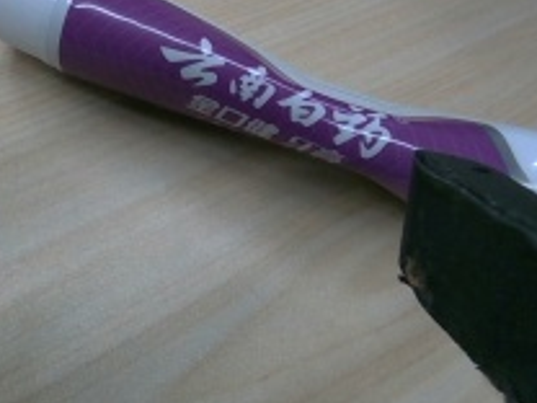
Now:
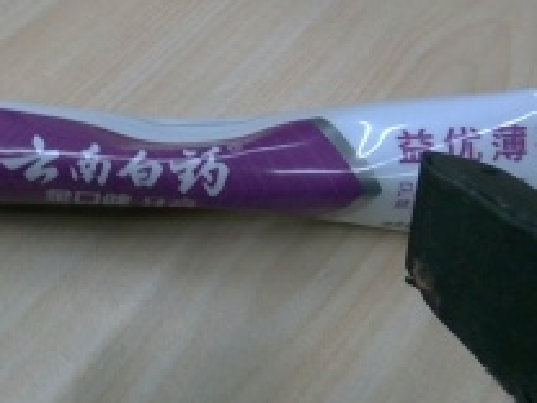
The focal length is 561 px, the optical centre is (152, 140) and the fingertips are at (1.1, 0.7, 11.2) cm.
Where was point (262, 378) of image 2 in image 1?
[345, 353]
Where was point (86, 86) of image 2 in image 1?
[231, 23]
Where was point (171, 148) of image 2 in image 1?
[336, 98]
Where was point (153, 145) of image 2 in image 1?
[318, 90]
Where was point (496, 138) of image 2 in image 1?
out of view
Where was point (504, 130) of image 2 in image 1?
out of view
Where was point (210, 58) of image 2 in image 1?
[362, 40]
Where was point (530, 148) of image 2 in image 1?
out of view
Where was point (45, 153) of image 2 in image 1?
[211, 57]
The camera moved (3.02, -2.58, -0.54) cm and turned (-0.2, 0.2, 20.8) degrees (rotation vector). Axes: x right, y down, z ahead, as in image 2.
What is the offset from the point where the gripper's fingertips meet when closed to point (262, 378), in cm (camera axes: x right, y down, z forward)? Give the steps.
In image 1: (345, 353)
Lens distortion: small
Without the rotation = (345, 353) rotated by (0.2, -0.2, -20.8) degrees = (405, 269)
Shift in x = 405 - 262 = 143 px
Pixels from centre = 405 - 152 = 253 px
Depth = (focal length * move right - pixels from centre * move ahead) / shift = (561 * 3.02 - 253 * (-0.54)) / 143 = (1694.22 - (-136.62)) / 143 = 1830.84 / 143 = 12.8 cm
Right of the camera = (x - centre x) * depth / focal length = (262 - 152) * 12.8 / 561 = 2.5 cm
Down from the camera = (y - centre y) * depth / focal length = (378 - 140) * 12.8 / 561 = 5.4 cm
Offset = (right, down, depth) - fingertips = (2.5, 5.4, 12.8) - (1.1, 0.7, 11.2) = (1.4, 4.7, 1.6) cm
Between the fingers? no
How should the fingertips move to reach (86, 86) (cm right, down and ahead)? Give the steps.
In image 1: (231, 23)
Lens distortion: small
Without the rotation = (231, 23) rotated by (0.2, -0.2, -20.8) degrees = (182, 1)
Shift in x = 182 - 86 = 96 px
Pixels from centre = 182 - 152 = 30 px
Depth = (focal length * move right - pixels from centre * move ahead) / shift = (561 * 3.02 - 30 * (-0.54)) / 96 = (1694.22 - (-16.2)) / 96 = 1710.42 / 96 = 17.8 cm
Right of the camera = (x - centre x) * depth / focal length = (86 - 152) * 17.8 / 561 = -2.1 cm
Down from the camera = (y - centre y) * depth / focal length = (86 - 140) * 17.8 / 561 = -1.7 cm
Offset = (right, down, depth) - fingertips = (-2.1, -1.7, 17.8) - (1.1, 0.7, 11.2) = (-3.2, -2.4, 6.6) cm
Between the fingers? no
